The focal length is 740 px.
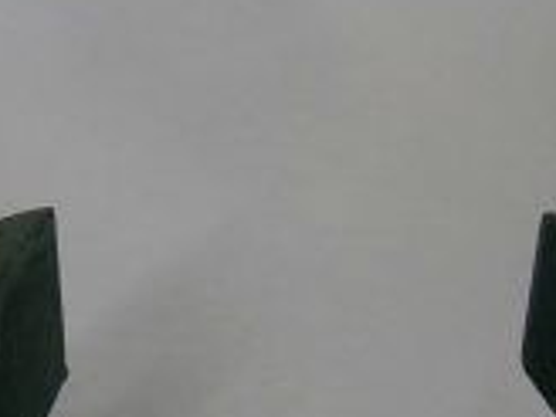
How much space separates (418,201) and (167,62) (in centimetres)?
8.2

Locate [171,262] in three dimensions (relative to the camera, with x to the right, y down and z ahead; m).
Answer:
(-0.025, 0.013, 0.171)

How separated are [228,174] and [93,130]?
0.04m

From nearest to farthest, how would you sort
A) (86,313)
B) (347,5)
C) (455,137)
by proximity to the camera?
(86,313), (455,137), (347,5)

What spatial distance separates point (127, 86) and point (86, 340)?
0.08 meters

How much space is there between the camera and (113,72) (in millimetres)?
200

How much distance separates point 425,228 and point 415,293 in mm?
23

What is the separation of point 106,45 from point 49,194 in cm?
5.6

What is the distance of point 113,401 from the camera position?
0.478 feet

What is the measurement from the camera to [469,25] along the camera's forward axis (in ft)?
0.93

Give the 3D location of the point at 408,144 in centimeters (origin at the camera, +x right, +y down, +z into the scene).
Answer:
(3.9, -1.9, 23.0)

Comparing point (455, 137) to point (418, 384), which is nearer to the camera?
point (418, 384)

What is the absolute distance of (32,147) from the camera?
17.5 centimetres

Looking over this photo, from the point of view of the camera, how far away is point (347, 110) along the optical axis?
0.23 m

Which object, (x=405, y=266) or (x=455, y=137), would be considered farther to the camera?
(x=455, y=137)

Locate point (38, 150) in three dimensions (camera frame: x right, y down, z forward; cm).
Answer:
(-5.8, -1.4, 17.6)

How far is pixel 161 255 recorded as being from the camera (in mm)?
171

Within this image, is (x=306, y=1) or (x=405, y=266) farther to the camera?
(x=306, y=1)

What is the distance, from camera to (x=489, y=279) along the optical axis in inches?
8.22

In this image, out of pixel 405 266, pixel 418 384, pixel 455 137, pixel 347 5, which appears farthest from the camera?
pixel 347 5

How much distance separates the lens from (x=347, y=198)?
0.21 meters

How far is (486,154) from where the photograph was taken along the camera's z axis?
242 mm

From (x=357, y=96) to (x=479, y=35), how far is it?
0.247ft
